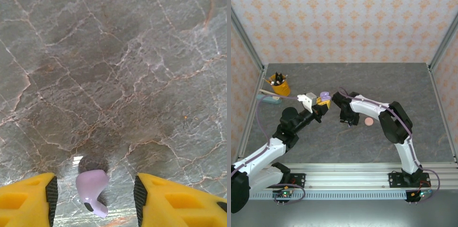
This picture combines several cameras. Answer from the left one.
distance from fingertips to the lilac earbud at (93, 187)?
0.5 cm
